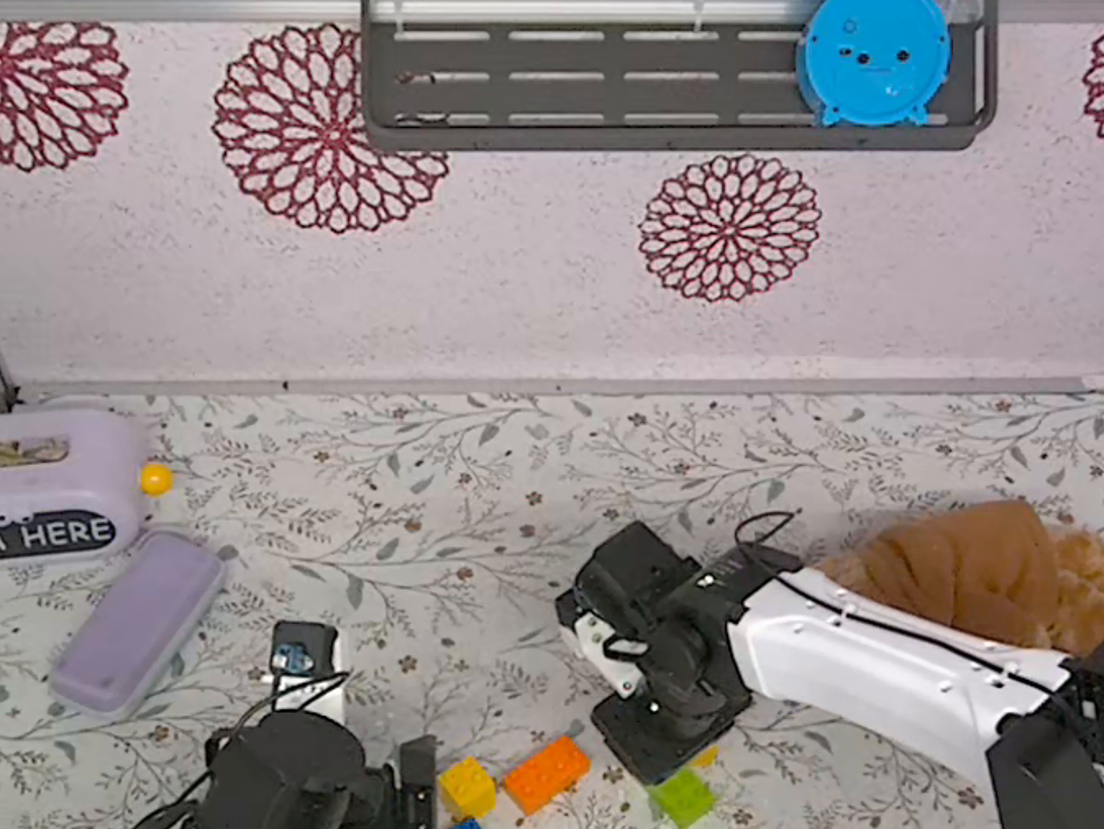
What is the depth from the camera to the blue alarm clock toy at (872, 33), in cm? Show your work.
Edges: (798, 33), (947, 33)
Real size: about 11.0 cm
Size in pixels = 947 - 798 = 149 px
Focal length: about 1220 px
Depth = focal length * real size / size in pixels = 1220 * 11.0 / 149 = 90.1 cm
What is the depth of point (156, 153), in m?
1.07
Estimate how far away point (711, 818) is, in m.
0.95
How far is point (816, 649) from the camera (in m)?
0.63
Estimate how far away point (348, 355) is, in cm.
126.0
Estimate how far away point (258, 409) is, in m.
1.23
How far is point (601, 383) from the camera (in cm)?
126.9
